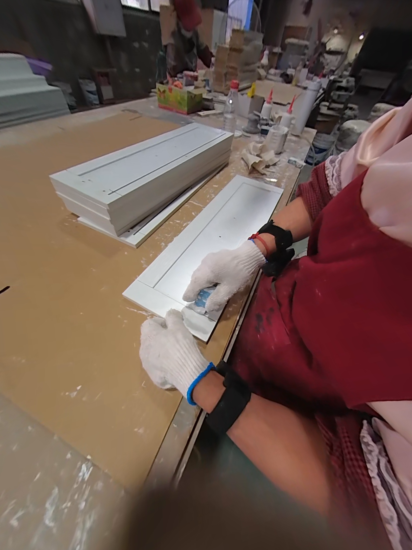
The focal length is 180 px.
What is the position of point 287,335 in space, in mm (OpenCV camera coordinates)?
(118, 87, 261)

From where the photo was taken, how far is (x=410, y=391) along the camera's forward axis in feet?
0.348

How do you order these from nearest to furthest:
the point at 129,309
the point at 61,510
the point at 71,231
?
1. the point at 61,510
2. the point at 129,309
3. the point at 71,231

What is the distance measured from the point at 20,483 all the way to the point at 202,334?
0.266 metres

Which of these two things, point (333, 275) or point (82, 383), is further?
point (82, 383)

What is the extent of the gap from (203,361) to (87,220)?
440 millimetres

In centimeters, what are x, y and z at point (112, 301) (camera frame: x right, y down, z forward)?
(-17.7, 5.0, 34.1)

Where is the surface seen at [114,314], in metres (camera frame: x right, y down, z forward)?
(-0.166, 0.072, 0.328)

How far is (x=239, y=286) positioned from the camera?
28.2cm

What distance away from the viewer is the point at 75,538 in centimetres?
18.7

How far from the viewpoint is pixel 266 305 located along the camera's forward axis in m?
0.302

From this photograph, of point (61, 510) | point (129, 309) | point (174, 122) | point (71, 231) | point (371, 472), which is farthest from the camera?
point (174, 122)

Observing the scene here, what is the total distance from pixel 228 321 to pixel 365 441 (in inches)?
8.55

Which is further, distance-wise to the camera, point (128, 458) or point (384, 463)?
point (128, 458)

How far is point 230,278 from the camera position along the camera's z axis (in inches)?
10.77

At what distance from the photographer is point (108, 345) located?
0.973 ft

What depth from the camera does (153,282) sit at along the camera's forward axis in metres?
0.361

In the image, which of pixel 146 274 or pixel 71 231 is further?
pixel 71 231

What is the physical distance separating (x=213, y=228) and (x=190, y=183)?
220 millimetres

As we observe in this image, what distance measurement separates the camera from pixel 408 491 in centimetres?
12.1

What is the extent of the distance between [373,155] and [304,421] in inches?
12.49

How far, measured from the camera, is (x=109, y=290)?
1.165 feet

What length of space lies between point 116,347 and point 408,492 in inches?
13.14
